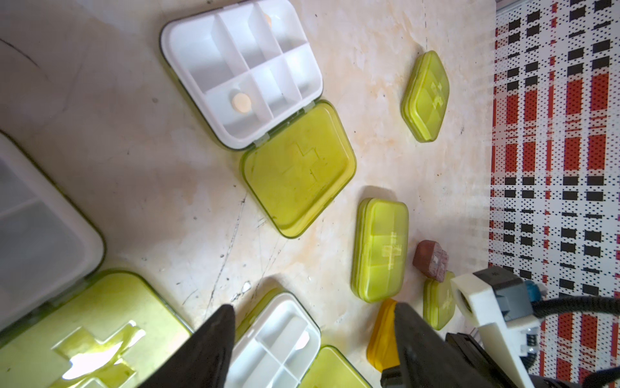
Tell me whether the jaws would still fall short of the small brown box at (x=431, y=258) once pushed 7 cm along their axis.
Answer: Yes
need to line the fingers up with the small brown box, which way, left or right?
Answer: Right
